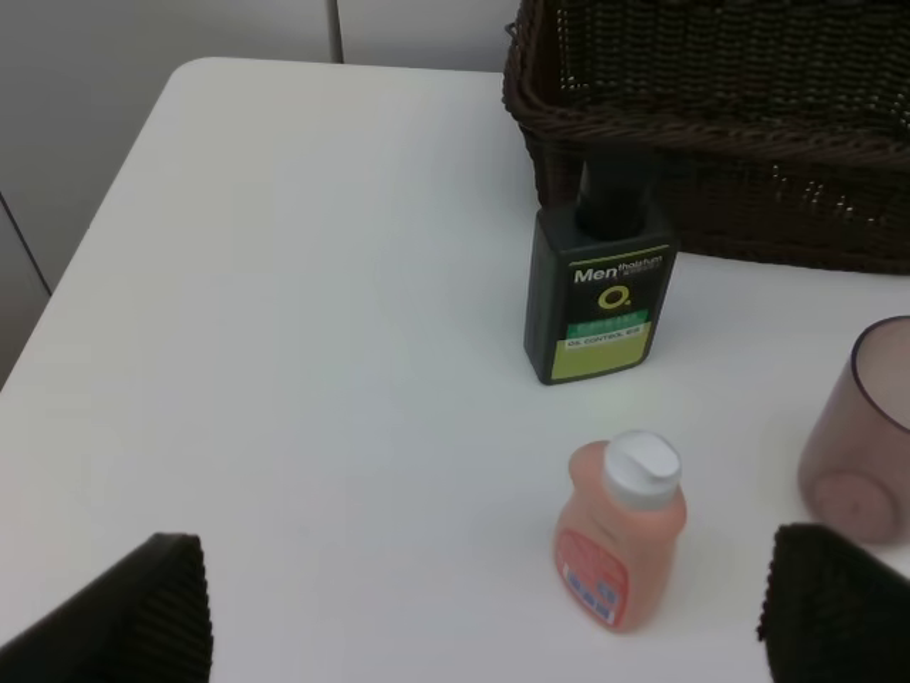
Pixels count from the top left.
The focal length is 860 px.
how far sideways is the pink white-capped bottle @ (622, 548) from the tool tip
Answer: Right 6.9 cm
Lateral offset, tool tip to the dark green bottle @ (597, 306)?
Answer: Right 7.4 cm
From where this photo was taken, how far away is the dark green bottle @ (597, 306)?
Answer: ~48.2 cm
